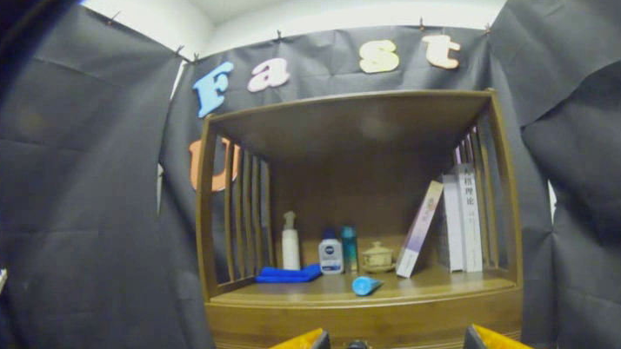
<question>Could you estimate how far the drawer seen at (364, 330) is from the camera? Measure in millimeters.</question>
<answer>359 mm</answer>
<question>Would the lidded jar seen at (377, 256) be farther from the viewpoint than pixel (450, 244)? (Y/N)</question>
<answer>Y</answer>
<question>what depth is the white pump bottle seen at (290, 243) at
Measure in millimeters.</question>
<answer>792 mm</answer>
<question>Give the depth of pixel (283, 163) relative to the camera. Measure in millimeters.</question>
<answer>896 mm</answer>
